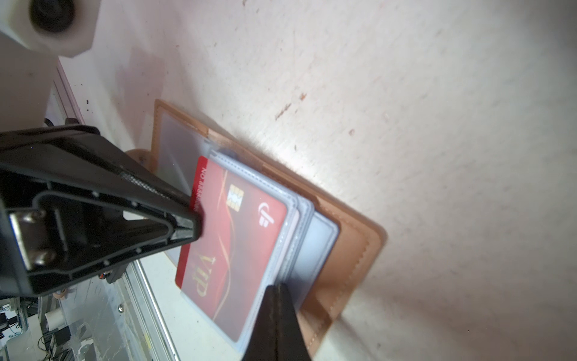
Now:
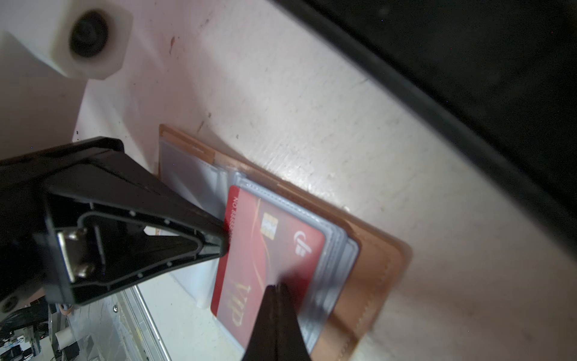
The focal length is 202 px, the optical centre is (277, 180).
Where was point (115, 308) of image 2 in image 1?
[121, 307]
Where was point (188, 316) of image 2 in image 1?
[221, 342]
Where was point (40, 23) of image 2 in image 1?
out of view
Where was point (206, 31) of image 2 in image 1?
out of view
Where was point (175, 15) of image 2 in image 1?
out of view
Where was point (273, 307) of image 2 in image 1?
on the gripper
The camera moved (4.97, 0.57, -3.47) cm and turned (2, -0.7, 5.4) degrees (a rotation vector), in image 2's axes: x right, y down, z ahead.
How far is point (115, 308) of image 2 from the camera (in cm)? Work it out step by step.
Same point in image 1: (121, 307)
Lens distortion: small, but non-square pixels can throw off triangulation
Estimated depth ≈ 27.4 cm
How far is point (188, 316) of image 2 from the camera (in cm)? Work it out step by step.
Same point in image 1: (221, 342)
Lens distortion: small, but non-square pixels can throw off triangulation
Estimated depth ≈ 17.5 cm
